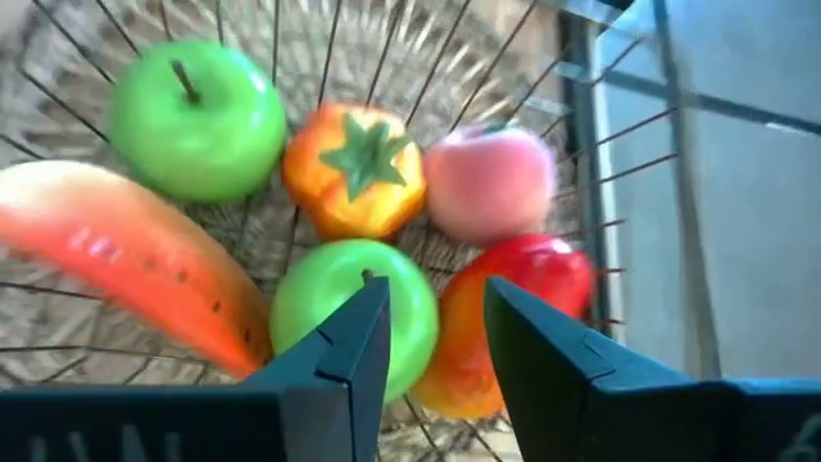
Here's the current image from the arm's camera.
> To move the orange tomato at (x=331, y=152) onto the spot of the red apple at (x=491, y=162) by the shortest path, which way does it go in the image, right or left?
right
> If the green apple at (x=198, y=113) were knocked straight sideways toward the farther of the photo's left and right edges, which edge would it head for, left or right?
right
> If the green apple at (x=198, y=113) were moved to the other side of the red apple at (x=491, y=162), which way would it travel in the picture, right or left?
right
